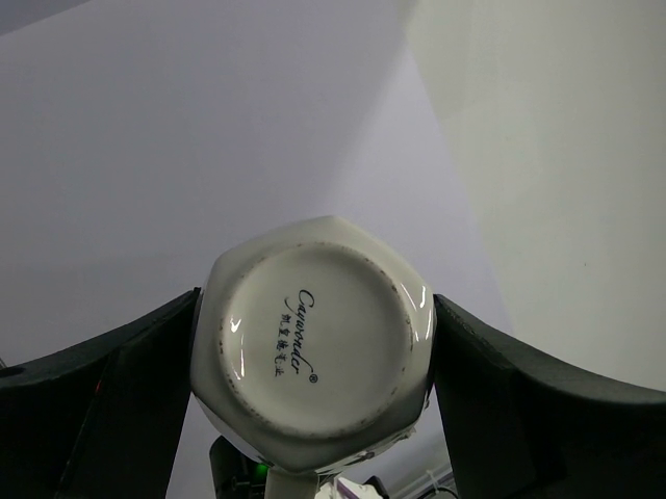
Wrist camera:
Question: Give the depth of pixel (487, 363) relative to the camera. (Unit: centimeters) Number only.
Answer: 8.9

Question: Give the depth of pixel (114, 473) relative to the camera. (Unit: centimeters) Number only.
Answer: 8.7

Question: Give the depth of pixel (650, 334) relative to the camera. (Unit: centimeters) Number only.
Answer: 105.4

Question: Give the depth of pixel (616, 38) relative to the camera. (Unit: centimeters) Number only.
Answer: 92.2

